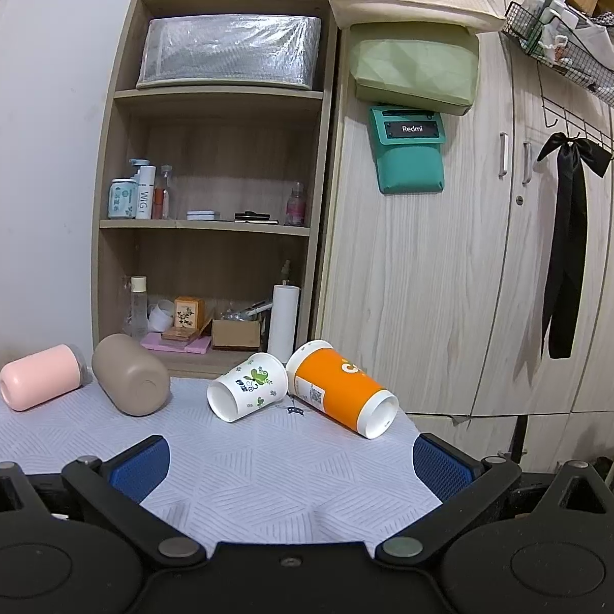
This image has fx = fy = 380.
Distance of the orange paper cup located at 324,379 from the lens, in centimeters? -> Somewhere near 45.8 cm.
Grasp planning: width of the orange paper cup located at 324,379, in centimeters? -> Just about 6.8 cm.
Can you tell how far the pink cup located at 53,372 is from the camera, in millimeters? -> Depth: 401 mm.
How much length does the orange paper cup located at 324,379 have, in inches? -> I'd guess 6.0 in.
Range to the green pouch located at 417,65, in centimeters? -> Approximately 49.3 cm.
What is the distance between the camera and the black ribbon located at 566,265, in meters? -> Estimated at 0.599 m.
